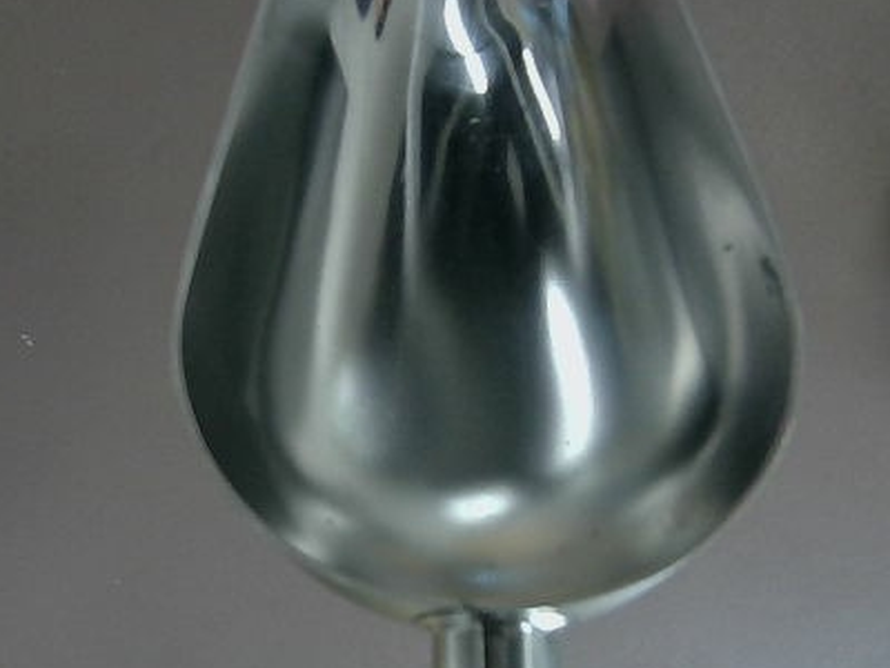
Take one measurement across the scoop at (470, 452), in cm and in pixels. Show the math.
True size ≈ 7.4 cm
Opposite edges: (210, 452), (773, 452)
Apparent size = 773 − 210 = 563 px
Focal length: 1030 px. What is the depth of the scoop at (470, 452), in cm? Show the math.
Distance = focal length × true size ÷ apparent size = 1030 × 7.4 ÷ 563 = 13.5 cm
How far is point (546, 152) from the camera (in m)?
0.135
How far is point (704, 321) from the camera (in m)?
0.136
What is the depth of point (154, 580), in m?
0.400
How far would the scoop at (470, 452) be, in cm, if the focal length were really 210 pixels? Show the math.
Distance = focal length × true size ÷ apparent size = 210 × 7.4 ÷ 563 = 2.8 cm
